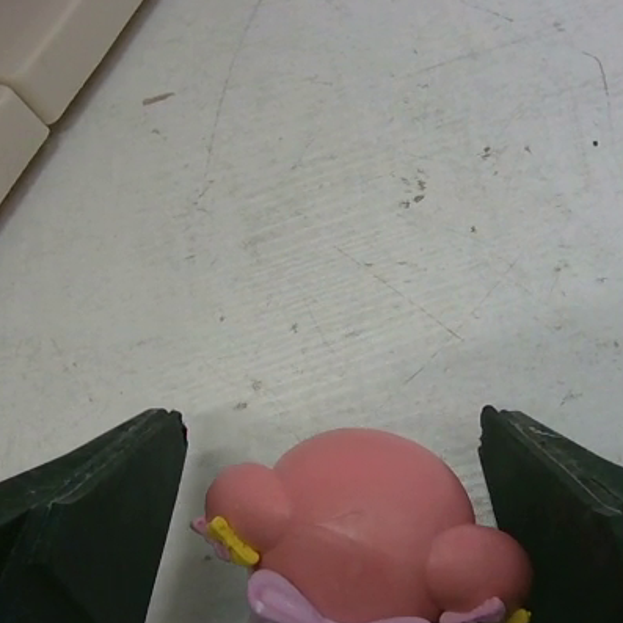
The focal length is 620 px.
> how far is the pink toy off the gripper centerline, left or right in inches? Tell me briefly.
Roughly 0.3 inches to the right.
